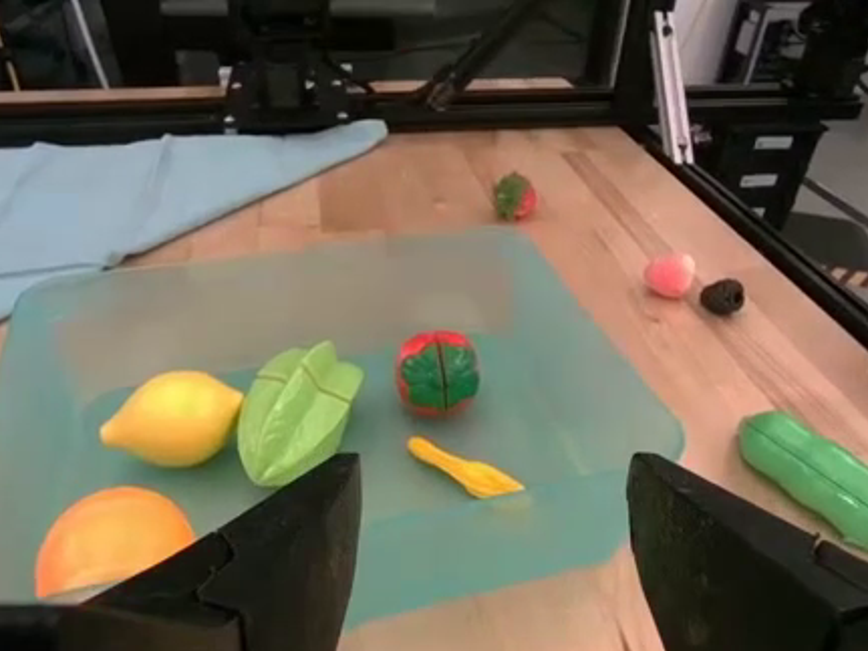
Question: If the yellow lemon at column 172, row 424 slid a bit leftward in the camera's view, would the room between it and the gripper become larger or smaller?
Answer: Larger

Question: If I pad the canvas so the yellow lemon ends up centred, which side needs the extra padding, left or right?
Answer: Left

